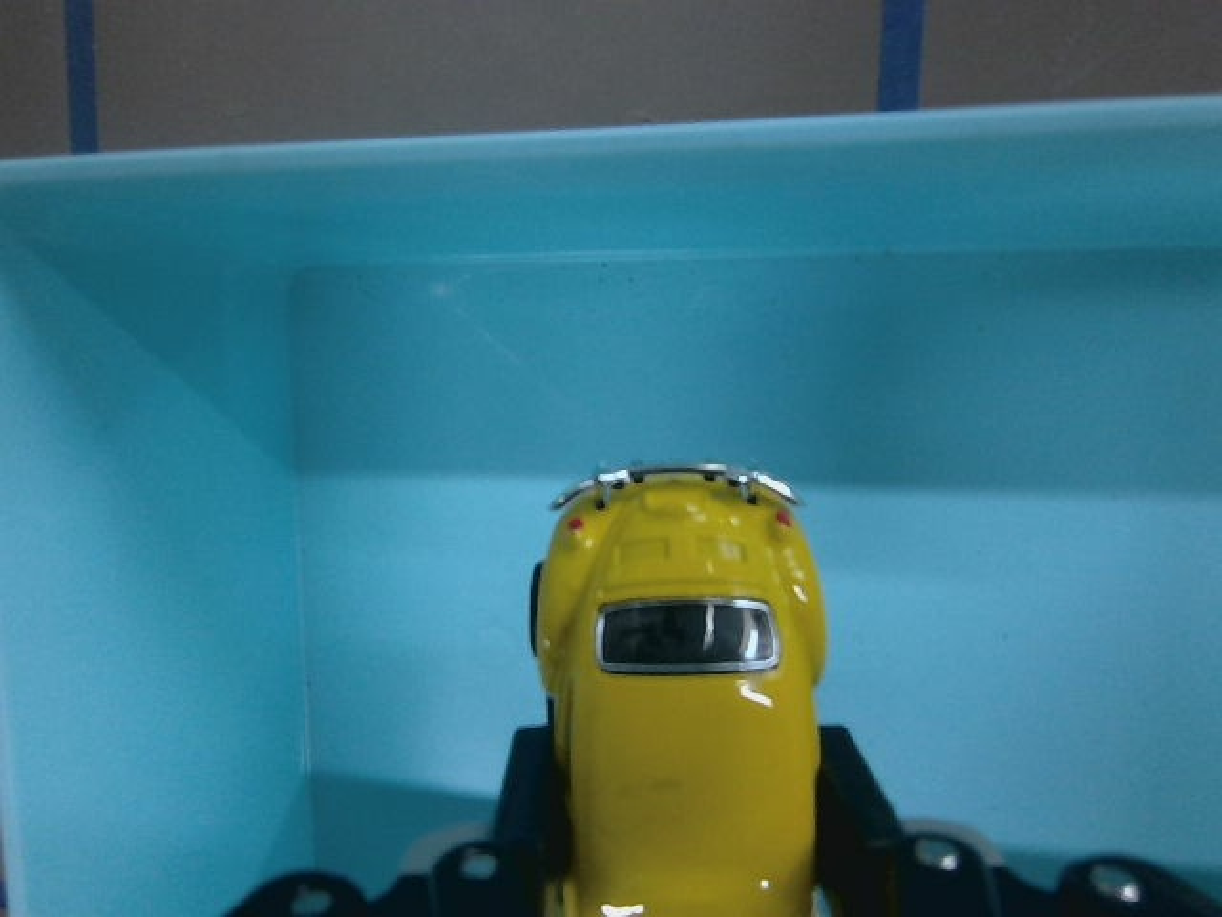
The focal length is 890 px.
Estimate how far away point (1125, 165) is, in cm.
14.4
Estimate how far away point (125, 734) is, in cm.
20.6
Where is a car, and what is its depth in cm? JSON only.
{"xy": [676, 597], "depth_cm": 13.0}
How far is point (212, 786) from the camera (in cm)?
23.6
